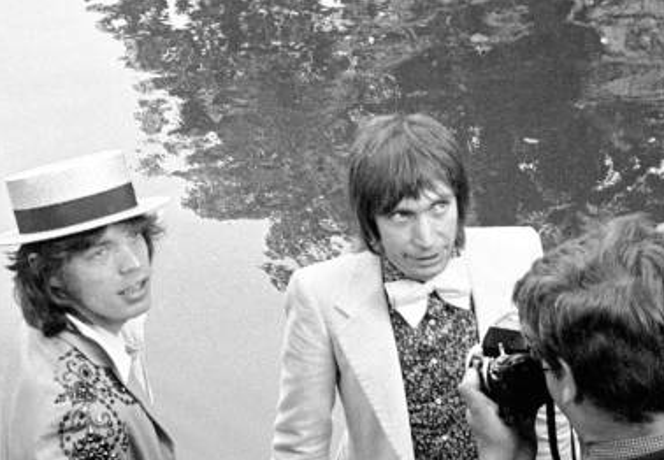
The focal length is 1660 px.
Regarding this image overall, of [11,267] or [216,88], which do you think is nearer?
[11,267]

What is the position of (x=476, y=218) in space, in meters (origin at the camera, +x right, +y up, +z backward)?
(0.75, 0.06, -8.72)

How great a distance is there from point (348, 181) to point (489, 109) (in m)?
6.28

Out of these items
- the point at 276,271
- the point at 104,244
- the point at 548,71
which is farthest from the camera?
the point at 548,71

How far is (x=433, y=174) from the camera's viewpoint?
3823mm

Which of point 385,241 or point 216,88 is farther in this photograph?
point 216,88

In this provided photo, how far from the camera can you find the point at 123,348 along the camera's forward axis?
3525 millimetres

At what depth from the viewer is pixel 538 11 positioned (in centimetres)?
1162

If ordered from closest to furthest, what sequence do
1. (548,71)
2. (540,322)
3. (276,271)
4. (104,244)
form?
1. (540,322)
2. (104,244)
3. (276,271)
4. (548,71)

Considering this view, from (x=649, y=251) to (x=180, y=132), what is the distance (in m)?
7.62

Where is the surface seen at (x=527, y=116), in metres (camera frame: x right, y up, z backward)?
(1.16, 0.67, -9.95)

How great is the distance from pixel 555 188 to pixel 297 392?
5.31 m

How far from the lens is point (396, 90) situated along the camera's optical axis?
34.4ft

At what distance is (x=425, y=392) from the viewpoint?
12.7ft

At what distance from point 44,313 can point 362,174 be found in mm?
851

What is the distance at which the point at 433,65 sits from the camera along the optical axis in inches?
425

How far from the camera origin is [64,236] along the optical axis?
135 inches

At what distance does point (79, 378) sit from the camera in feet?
10.9

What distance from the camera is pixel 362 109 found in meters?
10.2

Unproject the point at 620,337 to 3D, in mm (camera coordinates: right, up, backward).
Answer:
(476, -179, -2760)

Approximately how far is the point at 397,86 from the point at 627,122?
1568 mm

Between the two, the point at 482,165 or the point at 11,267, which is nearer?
the point at 11,267

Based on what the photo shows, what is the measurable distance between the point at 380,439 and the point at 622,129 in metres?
6.02
